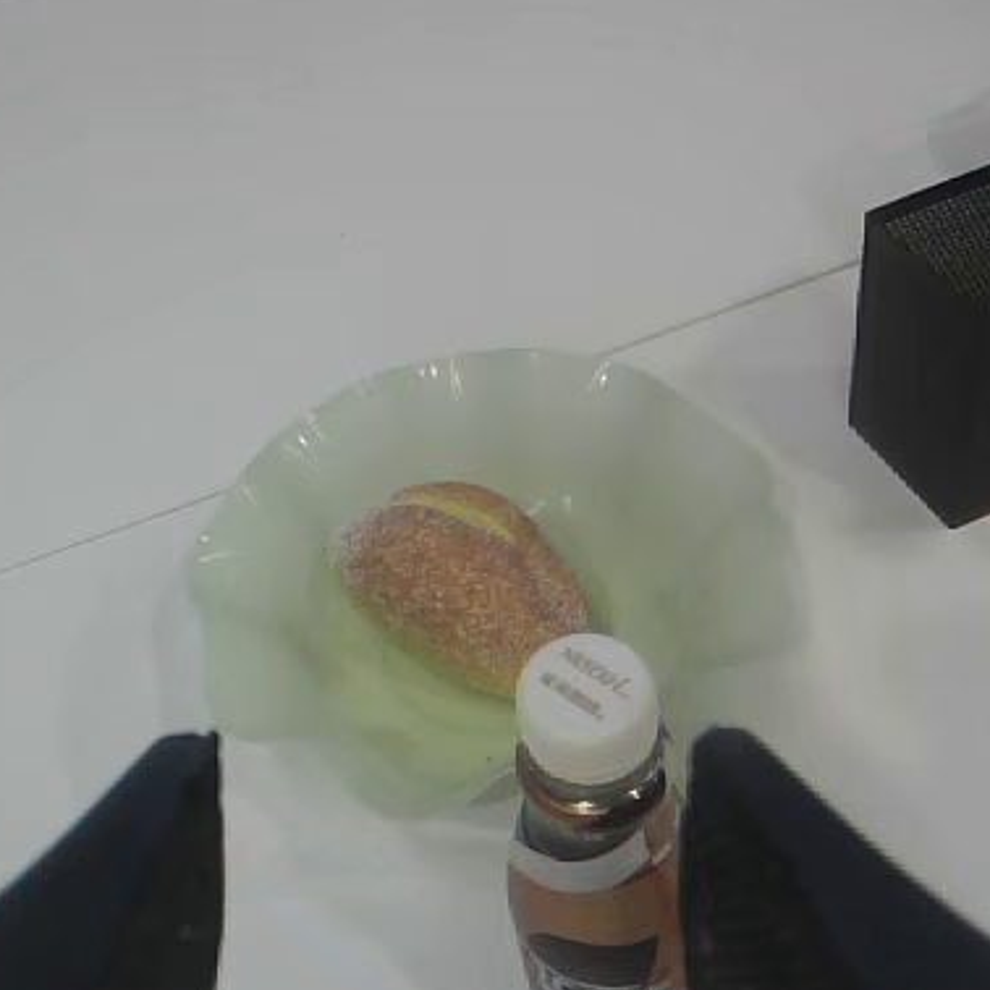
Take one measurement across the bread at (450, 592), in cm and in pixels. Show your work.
Actual size ≈ 6.4 cm
Endpoints: (399, 639), (530, 522)
Apparent size = √((530 − 399)² + (639 − 522)²) = 176 px
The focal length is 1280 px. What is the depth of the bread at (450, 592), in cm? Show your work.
Distance from the camera = focal length × actual size ÷ apparent size = 1280 × 6.4 ÷ 176 = 46.5 cm
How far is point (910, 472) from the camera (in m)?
0.52
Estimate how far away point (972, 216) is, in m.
0.47
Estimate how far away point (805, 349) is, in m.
0.59
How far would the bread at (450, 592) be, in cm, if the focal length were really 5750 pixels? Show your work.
Distance from the camera = focal length × actual size ÷ apparent size = 5750 × 6.4 ÷ 176 = 209.1 cm
